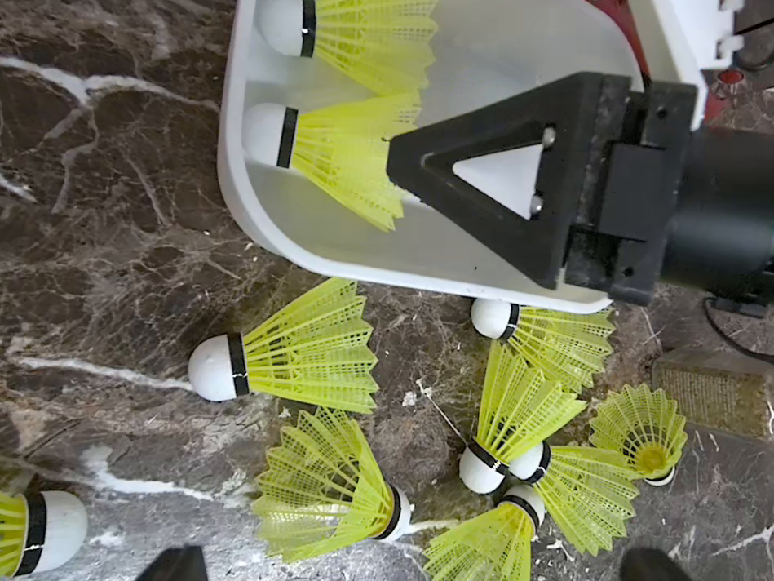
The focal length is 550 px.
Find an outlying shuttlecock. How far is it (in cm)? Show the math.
Position in the image: (366, 26)
Edges: (287, 54), (435, 23)
Size in the image = sqrt((435 - 287)^2 + (54 - 23)^2) = 151 px
Actual size ≈ 7.1 cm
Distance = focal length * actual size / size in the image = 550 * 7.1 / 151 = 25.9 cm
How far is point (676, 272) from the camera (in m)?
0.18
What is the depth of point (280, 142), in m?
0.25
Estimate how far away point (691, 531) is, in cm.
47.1
